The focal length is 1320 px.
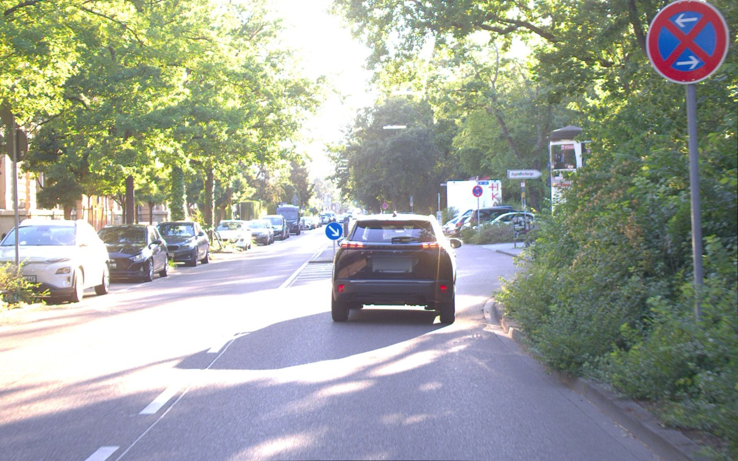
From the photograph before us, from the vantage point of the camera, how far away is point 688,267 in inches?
501

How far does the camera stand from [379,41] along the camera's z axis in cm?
2933

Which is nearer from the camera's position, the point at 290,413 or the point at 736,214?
the point at 290,413

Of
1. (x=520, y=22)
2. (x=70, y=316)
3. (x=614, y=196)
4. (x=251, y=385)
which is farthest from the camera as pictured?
(x=520, y=22)

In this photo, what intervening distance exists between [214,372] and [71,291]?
12.6 meters

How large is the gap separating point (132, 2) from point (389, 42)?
9713mm

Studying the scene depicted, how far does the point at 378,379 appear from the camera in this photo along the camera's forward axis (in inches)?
482

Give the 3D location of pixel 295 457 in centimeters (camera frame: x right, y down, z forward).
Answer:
(-45, 145, 828)

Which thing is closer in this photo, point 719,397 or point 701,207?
point 719,397

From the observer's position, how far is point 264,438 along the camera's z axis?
898cm

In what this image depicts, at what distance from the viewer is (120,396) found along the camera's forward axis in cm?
1116

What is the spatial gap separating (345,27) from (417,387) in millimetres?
21917

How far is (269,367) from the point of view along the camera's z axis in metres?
13.1

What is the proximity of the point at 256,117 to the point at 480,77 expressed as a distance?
104 ft

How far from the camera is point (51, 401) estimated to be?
433 inches

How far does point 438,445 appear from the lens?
874 cm

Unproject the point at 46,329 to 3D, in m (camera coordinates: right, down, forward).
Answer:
(-4.51, 1.45, 18.56)

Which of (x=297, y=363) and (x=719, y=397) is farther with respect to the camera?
(x=297, y=363)

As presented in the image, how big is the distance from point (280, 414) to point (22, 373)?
13.7 feet

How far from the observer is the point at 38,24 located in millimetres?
22663

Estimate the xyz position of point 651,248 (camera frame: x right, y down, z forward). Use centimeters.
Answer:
(273, 22, 1262)

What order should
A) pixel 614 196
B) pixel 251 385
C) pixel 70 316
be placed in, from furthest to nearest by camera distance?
pixel 70 316
pixel 614 196
pixel 251 385

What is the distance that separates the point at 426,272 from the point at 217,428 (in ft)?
28.5
